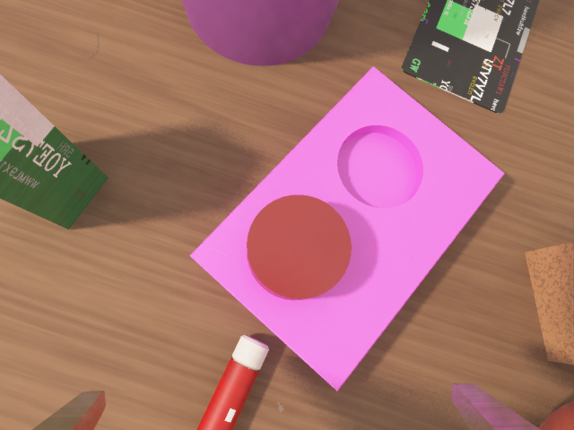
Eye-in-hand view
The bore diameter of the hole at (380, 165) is 4 centimeters.
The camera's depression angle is 75°.
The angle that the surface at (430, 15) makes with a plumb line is 90°.
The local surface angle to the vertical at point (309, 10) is 4°.
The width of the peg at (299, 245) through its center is 4 centimeters.
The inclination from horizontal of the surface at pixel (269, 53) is 84°.
